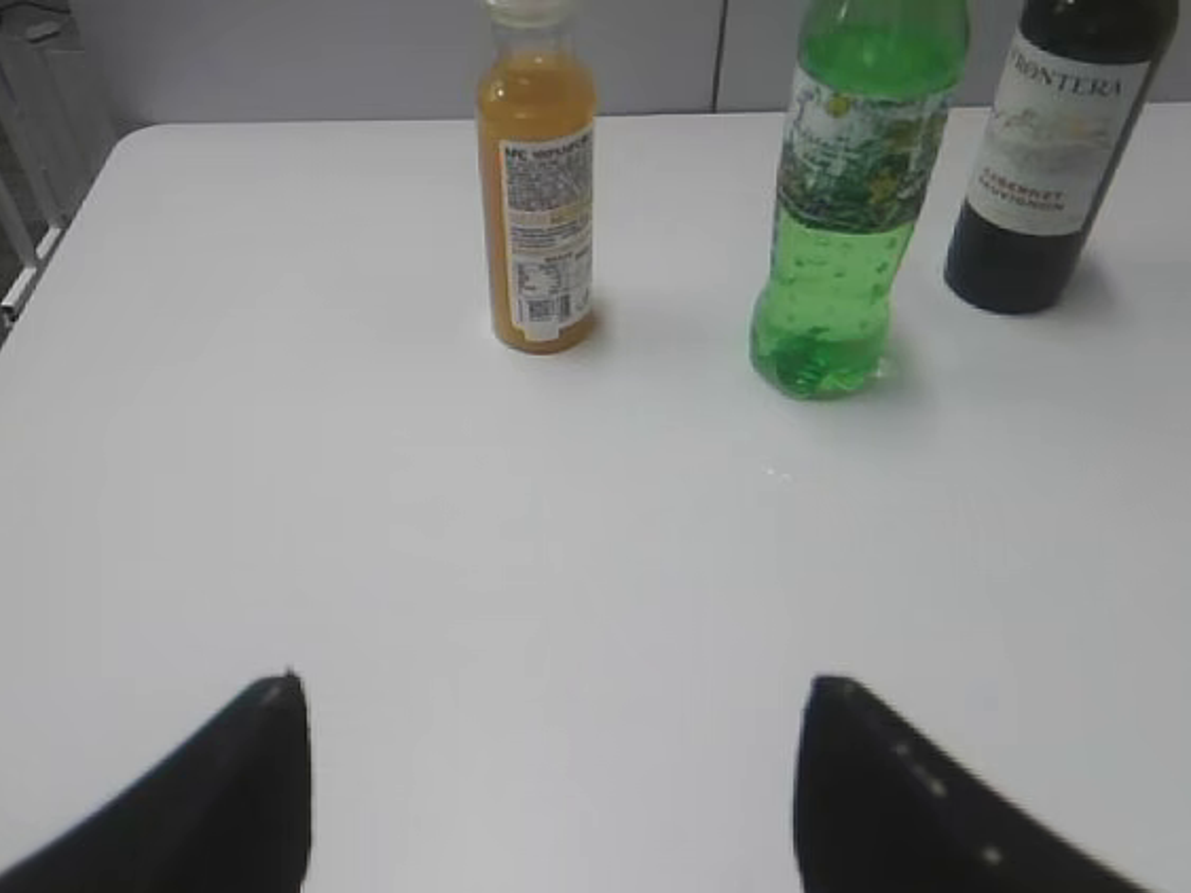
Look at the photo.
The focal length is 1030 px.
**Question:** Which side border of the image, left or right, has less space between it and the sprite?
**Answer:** Right

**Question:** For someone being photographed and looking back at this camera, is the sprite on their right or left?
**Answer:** Left

